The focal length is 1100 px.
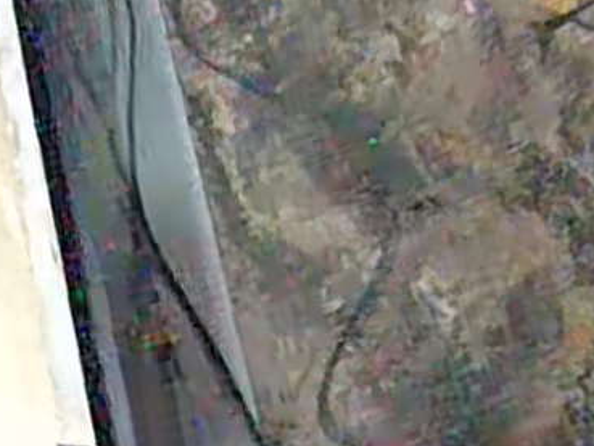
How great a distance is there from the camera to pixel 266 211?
1383 mm

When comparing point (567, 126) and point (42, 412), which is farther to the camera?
point (567, 126)

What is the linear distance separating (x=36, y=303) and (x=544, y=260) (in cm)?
87.7

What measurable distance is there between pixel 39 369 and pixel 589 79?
3.245 ft

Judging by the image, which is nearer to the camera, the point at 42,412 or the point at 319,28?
the point at 42,412

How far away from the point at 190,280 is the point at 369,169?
27.6 cm

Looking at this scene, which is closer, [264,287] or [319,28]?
[264,287]

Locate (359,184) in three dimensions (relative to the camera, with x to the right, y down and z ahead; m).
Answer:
(0.081, -0.050, 1.432)

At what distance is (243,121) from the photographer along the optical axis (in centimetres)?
140.5

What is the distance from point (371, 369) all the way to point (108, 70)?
49.8 cm

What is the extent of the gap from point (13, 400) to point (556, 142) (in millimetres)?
944

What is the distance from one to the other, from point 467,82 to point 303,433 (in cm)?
50.4

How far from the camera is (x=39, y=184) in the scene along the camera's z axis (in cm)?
68.9

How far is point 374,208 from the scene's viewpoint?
55.83 inches

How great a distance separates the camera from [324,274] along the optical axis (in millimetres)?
1386

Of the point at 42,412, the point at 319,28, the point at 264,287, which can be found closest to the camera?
the point at 42,412

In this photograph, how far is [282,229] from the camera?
4.551 feet

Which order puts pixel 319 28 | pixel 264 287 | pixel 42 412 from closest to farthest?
1. pixel 42 412
2. pixel 264 287
3. pixel 319 28

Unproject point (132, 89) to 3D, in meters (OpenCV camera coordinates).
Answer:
(-0.209, -0.170, 1.390)

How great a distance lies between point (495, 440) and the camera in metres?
1.35

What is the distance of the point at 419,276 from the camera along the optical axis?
1.41m

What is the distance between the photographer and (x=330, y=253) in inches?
55.02

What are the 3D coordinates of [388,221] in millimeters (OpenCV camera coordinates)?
(116, -3, 1418)
